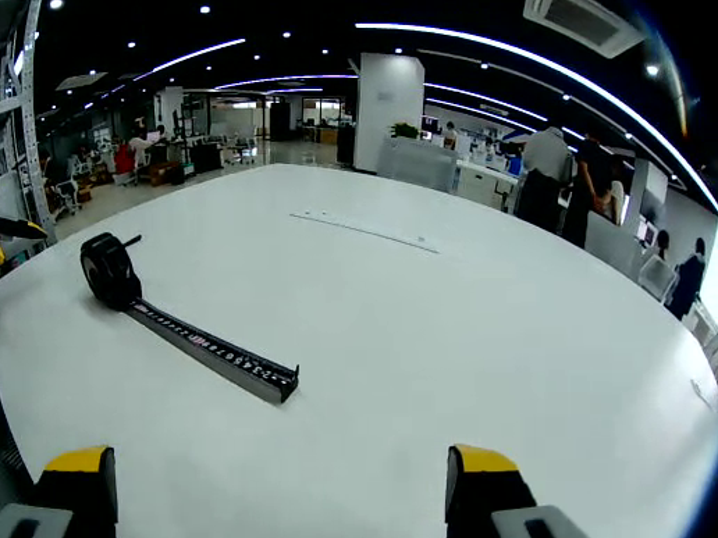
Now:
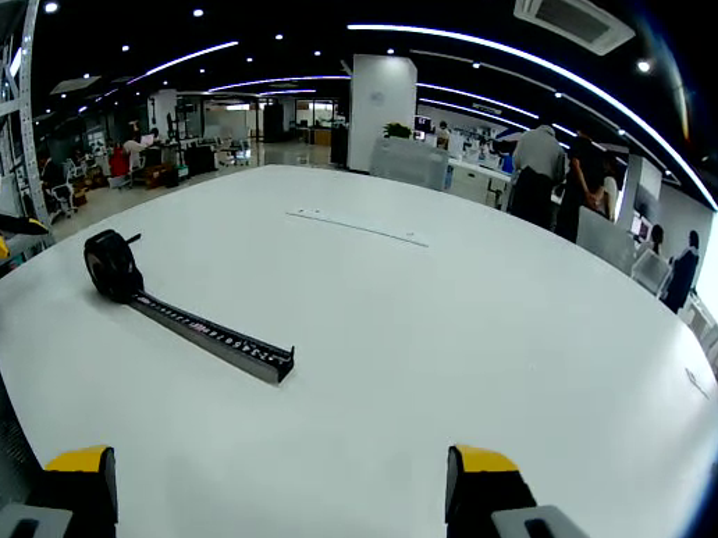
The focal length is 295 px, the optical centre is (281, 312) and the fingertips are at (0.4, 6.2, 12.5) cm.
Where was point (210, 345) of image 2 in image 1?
[210, 360]
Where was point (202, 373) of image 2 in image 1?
[202, 389]
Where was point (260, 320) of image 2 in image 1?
[263, 332]
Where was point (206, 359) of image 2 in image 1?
[206, 375]
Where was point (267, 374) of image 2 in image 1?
[270, 394]
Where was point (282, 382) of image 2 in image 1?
[285, 402]
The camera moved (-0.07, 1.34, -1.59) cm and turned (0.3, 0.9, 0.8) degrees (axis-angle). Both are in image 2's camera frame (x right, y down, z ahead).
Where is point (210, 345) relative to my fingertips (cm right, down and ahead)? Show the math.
Same point in image 1: (210, 360)
Lens distortion: small
Corrected for the turn = (210, 360) rotated by (-0.3, -0.9, -0.8) degrees = (206, 363)
Shift in y = 363 − 345 = 18 px
Pixels from centre = 363 − 312 = 51 px
Depth = (focal length × move down − pixels from centre × move ahead) / shift = (295 × 1.34 − 51 × (-1.59)) / 18 = (395.3 − (-81.09)) / 18 = 476.39 / 18 = 26.5 cm
Right of the camera ≈ -6.4 cm
Down from the camera ≈ 3.1 cm
Offset = (right, down, depth) − fingertips = (-6.4, 3.1, 26.5) − (0.4, 6.2, 12.5) = (-6.8, -3.1, 14.0) cm
Between the fingers? no
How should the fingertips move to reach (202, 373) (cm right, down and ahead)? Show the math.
Same point in image 1: (202, 389)
Lens distortion: too large to triangulate
Depth by eye ≈ 24.9 cm
Right of the camera ≈ -6.9 cm
Down from the camera ≈ 5.4 cm
Offset = (right, down, depth) − fingertips = (-6.9, 5.4, 24.9) − (0.4, 6.2, 12.5) = (-7.3, -0.8, 12.4) cm
Between the fingers? no
